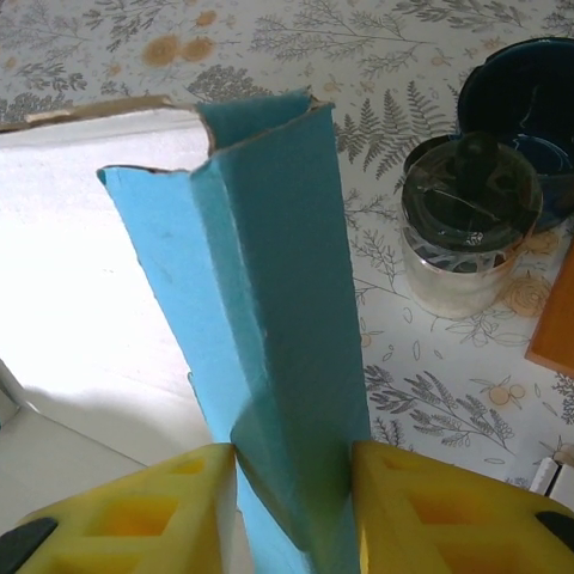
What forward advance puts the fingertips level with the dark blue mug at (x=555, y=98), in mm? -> Along where the gripper points, the separation between its tips and the dark blue mug at (x=555, y=98) is 226 mm.
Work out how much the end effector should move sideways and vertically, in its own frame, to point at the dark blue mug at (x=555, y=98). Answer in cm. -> Aligning the claw with the dark blue mug at (x=555, y=98) in the gripper frame takes 16.0 cm right and 5.7 cm up.
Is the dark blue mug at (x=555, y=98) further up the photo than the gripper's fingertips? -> Yes.
